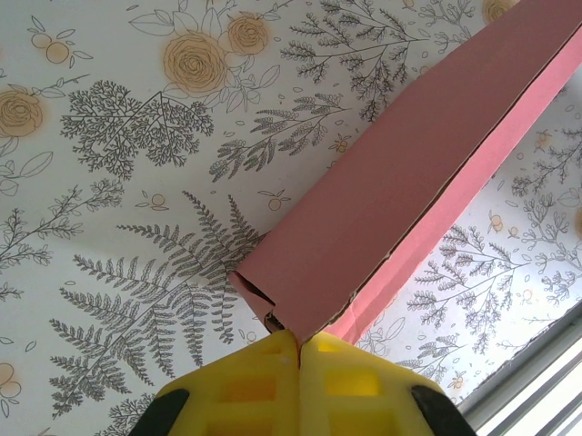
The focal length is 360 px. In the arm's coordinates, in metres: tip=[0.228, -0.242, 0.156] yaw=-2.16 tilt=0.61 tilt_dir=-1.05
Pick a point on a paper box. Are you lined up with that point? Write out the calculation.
Paper box: at (336, 261)
Where the gripper would land if lowered vertically: (234, 290)
Error right in the picture ≈ 0.015 m
Error up in the picture ≈ 0.022 m
Picture right, in the arm's axes = (cos(yaw), sin(yaw)) = (cos(-2.16), sin(-2.16)) = (-0.556, -0.831)
Picture up, in the arm's axes = (-sin(yaw), cos(yaw)) = (0.831, -0.556)
Move = error right × picture right + error up × picture up = 0.015 × (-0.556, -0.831) + 0.022 × (0.831, -0.556) = (0.010, -0.025) m
Goal = tip + move = (0.228, -0.242) + (0.010, -0.025) = (0.238, -0.267) m
Distance to move = √(0.010² + (-0.025)²) = 0.027 m
Lined up (within 0.02 m)? 0.027 ≥ 0.02, so no
